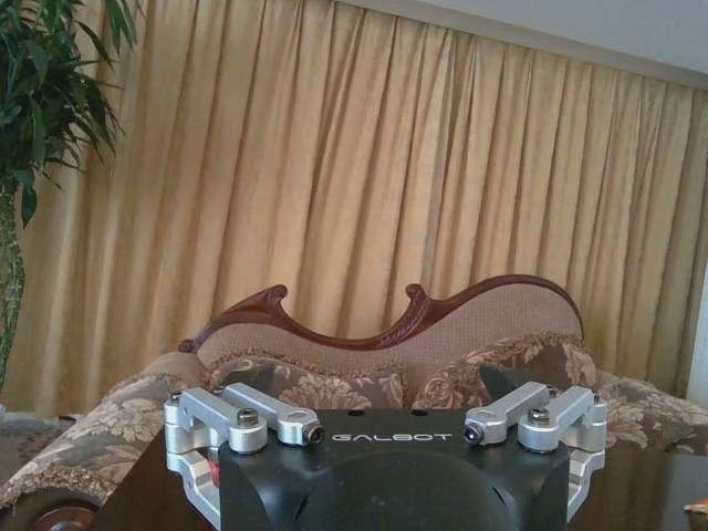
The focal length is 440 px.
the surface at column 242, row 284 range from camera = 224.4 cm
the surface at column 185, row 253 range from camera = 217.6 cm
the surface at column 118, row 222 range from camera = 210.4 cm
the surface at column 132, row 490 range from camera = 38.6 cm
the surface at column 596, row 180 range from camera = 254.6 cm
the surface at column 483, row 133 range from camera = 240.6 cm
